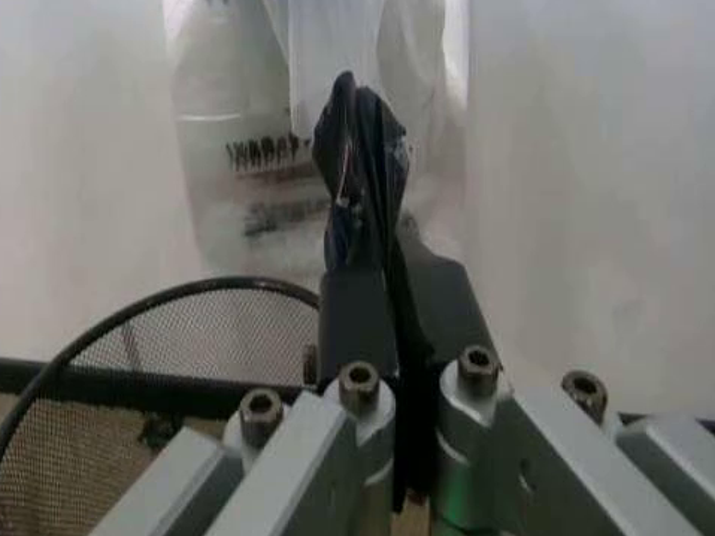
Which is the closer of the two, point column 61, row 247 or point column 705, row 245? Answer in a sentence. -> Looking at point column 61, row 247 and point column 705, row 245, the camera sits closer to point column 705, row 245.
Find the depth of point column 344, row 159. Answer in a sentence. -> The range from the camera to point column 344, row 159 is 12.7 centimeters.
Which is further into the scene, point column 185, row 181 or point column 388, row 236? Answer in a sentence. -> Of point column 185, row 181 and point column 388, row 236, the one sitting further away is point column 185, row 181.
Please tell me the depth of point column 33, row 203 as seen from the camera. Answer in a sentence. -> The distance between the lens and point column 33, row 203 is 61.2 centimeters.
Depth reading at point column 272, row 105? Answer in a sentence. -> The z-distance from the camera to point column 272, row 105 is 50.0 centimeters.
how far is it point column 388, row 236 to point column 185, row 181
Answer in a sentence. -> Point column 388, row 236 and point column 185, row 181 are 45.8 centimeters apart.
